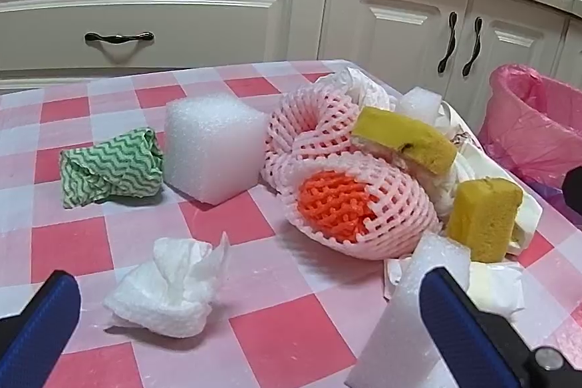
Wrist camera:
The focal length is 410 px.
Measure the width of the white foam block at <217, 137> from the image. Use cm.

It measures about 7.4 centimetres.

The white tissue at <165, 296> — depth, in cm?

Roughly 19.7 centimetres from the viewpoint.

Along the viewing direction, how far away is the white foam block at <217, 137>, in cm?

About 27.7 centimetres from the camera.

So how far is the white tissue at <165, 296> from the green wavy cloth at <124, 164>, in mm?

Estimated: 121 millimetres.

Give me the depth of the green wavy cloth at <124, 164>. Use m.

Roughly 0.286 metres from the viewpoint.

